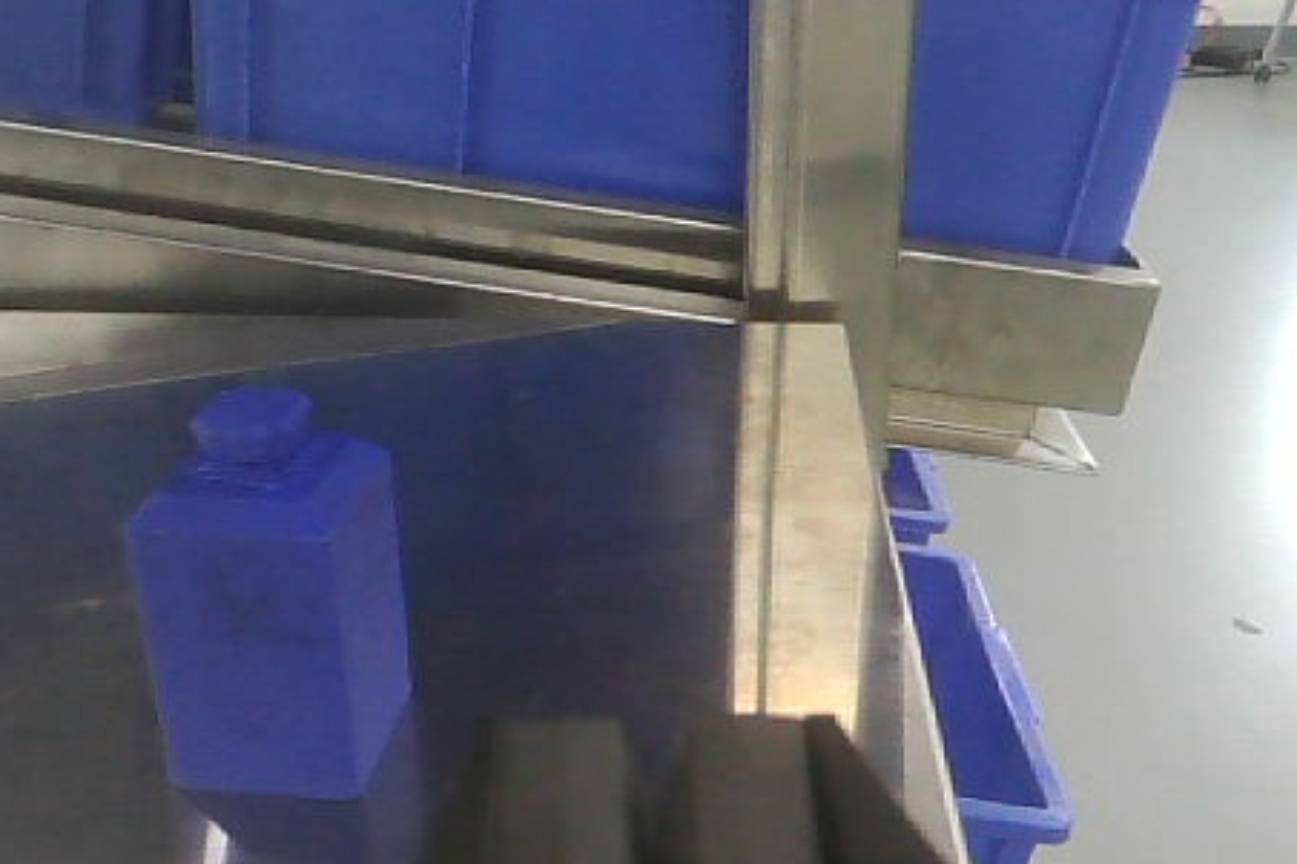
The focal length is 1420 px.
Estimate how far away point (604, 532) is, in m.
0.43
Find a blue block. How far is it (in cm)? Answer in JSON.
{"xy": [265, 555], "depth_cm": 29.3}
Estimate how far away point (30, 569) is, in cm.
41.4
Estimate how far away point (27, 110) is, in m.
0.64
